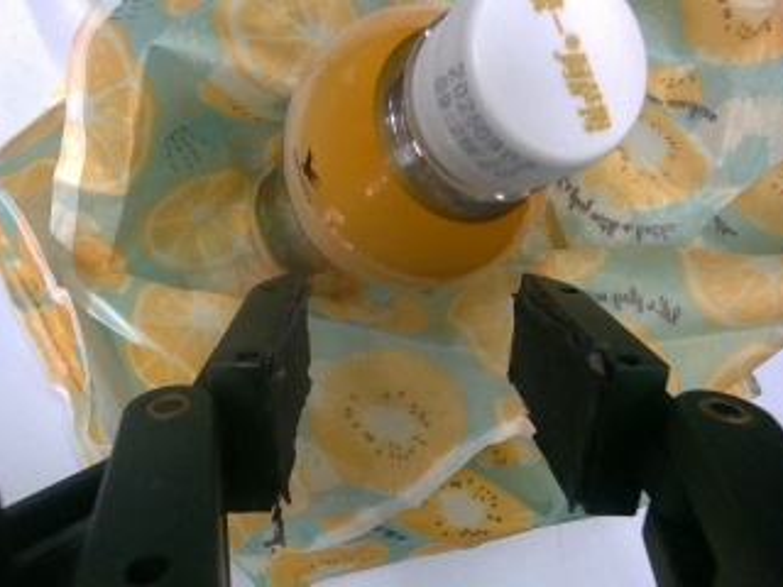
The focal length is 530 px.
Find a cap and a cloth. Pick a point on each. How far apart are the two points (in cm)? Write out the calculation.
Cap: at (524, 79), depth ≈ 7.0 cm
Cloth: at (392, 414), depth ≈ 16.6 cm
Difference in the image plane ≈ 6.7 cm
Depth difference = 16.6 - 7.0 = 9.6 cm
Distance = √(difference in the image plane² + depth difference²) = √(6.7² + 9.6²) = 11.7 cm
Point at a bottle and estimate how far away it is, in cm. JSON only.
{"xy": [417, 184], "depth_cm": 9.3}
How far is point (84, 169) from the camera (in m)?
0.160
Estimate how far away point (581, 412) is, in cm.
7.8
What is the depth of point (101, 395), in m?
0.177
